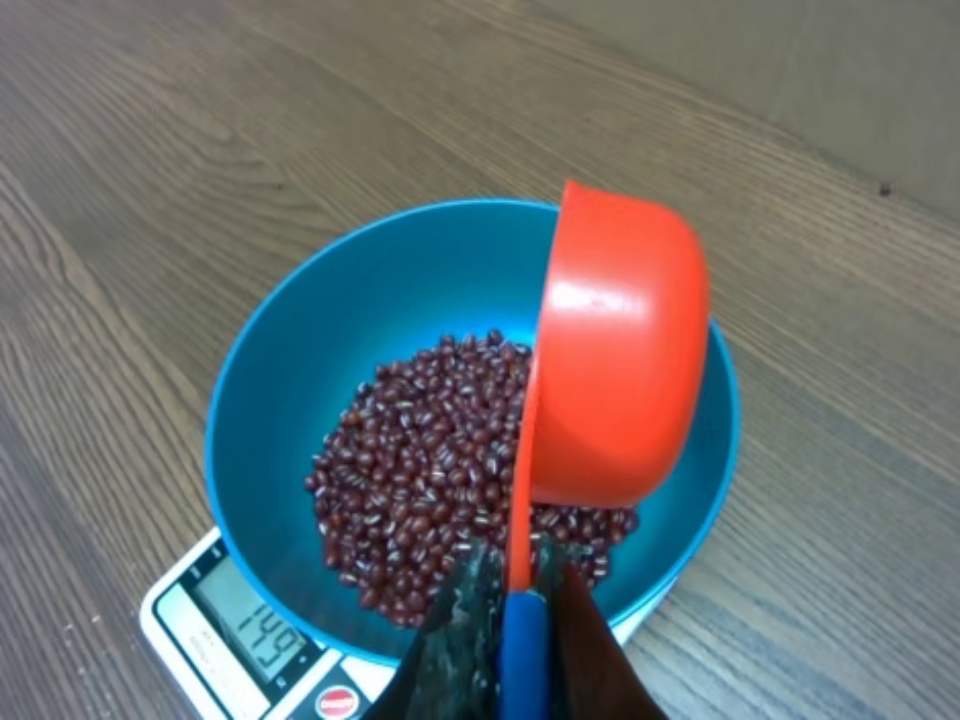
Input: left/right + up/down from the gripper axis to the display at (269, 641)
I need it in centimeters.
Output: To line the gripper up with the display at (269, 641) in its own frame, it should move 10.2 centimeters to the left and 13.5 centimeters down.
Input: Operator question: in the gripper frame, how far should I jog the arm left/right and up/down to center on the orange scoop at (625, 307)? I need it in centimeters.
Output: It's 1.5 centimeters to the right and 3.0 centimeters up.
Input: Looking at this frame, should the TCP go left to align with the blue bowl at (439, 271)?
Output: yep
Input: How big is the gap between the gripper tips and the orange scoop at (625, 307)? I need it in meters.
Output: 0.049 meters.
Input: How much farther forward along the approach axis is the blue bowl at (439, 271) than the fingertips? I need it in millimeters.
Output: I'd say 190 millimeters.
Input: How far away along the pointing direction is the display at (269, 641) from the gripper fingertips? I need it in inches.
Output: 4.3 inches or so.
